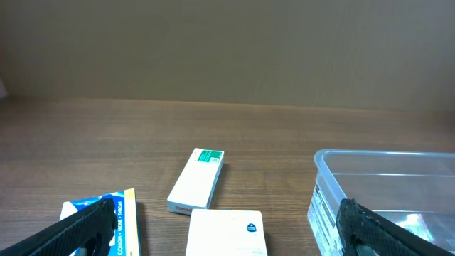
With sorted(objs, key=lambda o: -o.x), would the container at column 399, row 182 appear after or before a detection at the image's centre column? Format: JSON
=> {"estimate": "before"}
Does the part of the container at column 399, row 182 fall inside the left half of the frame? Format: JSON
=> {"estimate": "no"}
